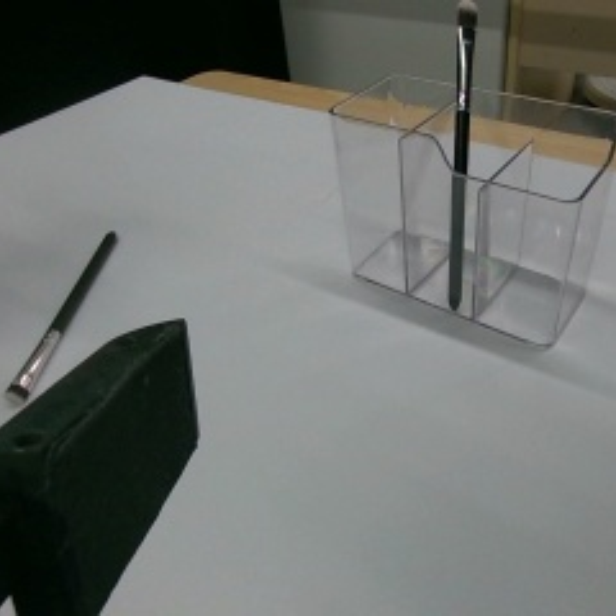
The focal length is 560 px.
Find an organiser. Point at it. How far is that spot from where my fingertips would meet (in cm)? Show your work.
Where the fingertips would meet: at (433, 340), depth ≈ 11.2 cm
Organiser: at (542, 142), depth ≈ 27.8 cm
Ahead = object depth - fingertip depth = 27.8 - 11.2 = 16.6 cm
Right of the fingertips ≈ 6.8 cm
Down from the fingertips ≈ -8.9 cm
Distance = sqrt(ahead^2 + right^2 + down^2) = sqrt(16.6^2 + 6.8^2 + (-8.9)^2) = 20.0 cm
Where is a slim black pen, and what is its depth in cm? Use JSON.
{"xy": [460, 111], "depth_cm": 28.0}
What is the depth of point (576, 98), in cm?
194.7
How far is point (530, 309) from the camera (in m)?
0.27
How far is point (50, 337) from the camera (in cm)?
30.4
